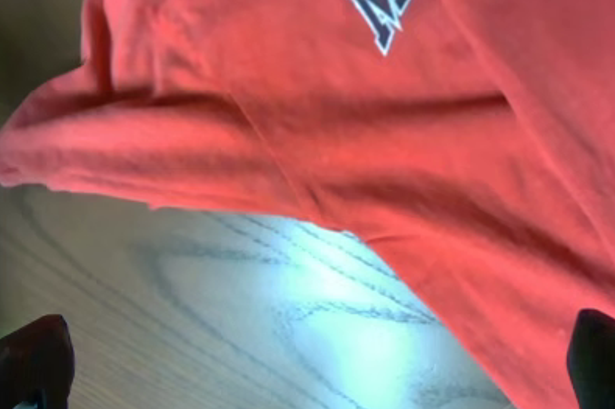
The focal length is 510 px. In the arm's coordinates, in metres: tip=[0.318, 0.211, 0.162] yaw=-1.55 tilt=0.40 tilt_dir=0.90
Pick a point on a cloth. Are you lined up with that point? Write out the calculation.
Cloth: pixel (481, 76)
Spot straight below the gripper: (422, 180)
Error right in the image ≈ 0.025 m
Error up in the image ≈ 0.051 m
Image right, in the arm's axes = (cos(yaw), sin(yaw)) = (cos(-1.55), sin(-1.55)) = (0.021, -1.000)
Image up, in the arm's axes = (-sin(yaw), cos(yaw)) = (1.000, 0.021)
Move = error right × image right + error up × image up = 0.025 × (0.021, -1.000) + 0.051 × (1.000, 0.021) = (0.052, -0.024) m
Goal = tip + move = (0.318, 0.211) + (0.052, -0.024) = (0.370, 0.187) m
Distance to move = √(0.052² + (-0.024)²) = 0.057 m
Lined up (within 0.02 m)? 0.057 ≥ 0.02, so no
